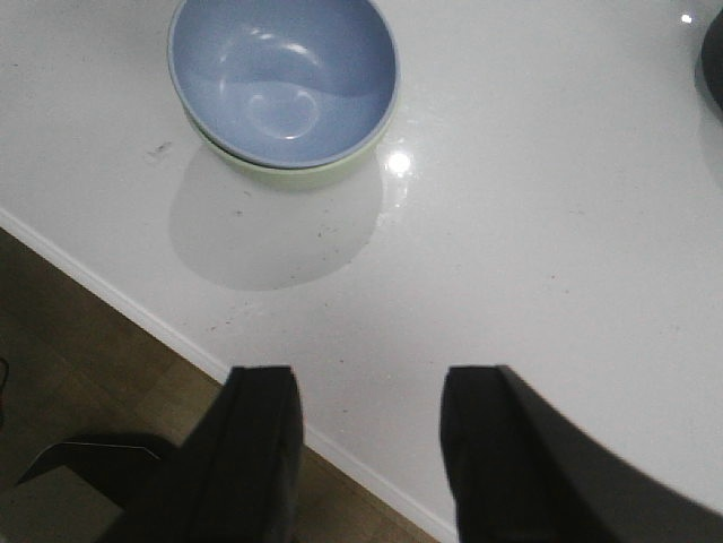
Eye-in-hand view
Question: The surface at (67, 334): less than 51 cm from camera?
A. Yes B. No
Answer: B

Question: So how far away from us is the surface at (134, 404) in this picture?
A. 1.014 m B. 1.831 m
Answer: A

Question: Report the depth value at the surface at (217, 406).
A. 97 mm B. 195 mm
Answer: A

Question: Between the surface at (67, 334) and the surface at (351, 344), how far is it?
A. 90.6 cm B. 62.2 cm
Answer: A

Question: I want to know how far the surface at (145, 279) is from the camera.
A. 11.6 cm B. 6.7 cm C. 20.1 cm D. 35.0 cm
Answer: D

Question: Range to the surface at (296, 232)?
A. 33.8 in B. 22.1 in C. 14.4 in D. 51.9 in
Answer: C

